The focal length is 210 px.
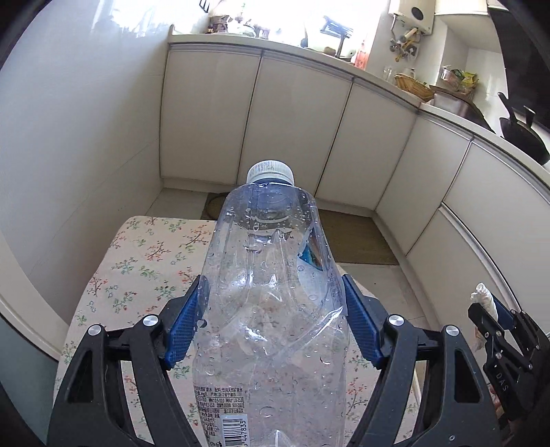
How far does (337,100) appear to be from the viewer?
0.775m

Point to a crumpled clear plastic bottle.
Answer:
[271, 275]

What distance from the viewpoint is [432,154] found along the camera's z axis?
0.729 m

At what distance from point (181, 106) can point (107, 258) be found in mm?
706

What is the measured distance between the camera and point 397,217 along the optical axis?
96.4 cm

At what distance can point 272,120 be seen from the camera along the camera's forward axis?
823mm

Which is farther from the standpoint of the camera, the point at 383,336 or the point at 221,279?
the point at 221,279

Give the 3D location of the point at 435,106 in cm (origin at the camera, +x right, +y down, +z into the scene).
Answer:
(76.1, -55.9, 66.7)

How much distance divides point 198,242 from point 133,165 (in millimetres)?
500

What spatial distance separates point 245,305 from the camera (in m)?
0.088

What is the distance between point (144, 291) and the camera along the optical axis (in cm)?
30.7

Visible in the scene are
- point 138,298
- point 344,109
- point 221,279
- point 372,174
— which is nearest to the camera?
point 221,279

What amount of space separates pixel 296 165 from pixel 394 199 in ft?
1.821

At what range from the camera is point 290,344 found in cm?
8.3

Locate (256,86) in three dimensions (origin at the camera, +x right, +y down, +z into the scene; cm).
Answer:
(-7.6, -55.9, 72.5)

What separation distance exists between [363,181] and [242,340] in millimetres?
1110

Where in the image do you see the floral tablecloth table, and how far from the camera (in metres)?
(144, 261), 0.357 metres

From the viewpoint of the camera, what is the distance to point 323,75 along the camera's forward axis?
0.707 metres

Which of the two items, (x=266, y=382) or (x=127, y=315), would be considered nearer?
(x=266, y=382)
